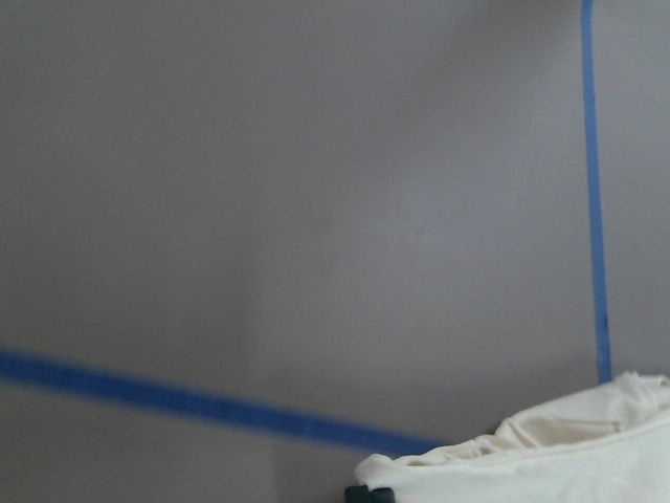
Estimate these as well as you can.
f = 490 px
The surface at (334,406) is at a depth of 21.1 cm.
Of the surface at (373,309) and the surface at (500,126), the one farther from the camera is the surface at (500,126).
Measured in 3D, the distance from the surface at (589,420) to the surface at (18,398) is 25.7 cm.
The vector from the surface at (6,78) to the surface at (334,406) has a length of 20.0 cm.
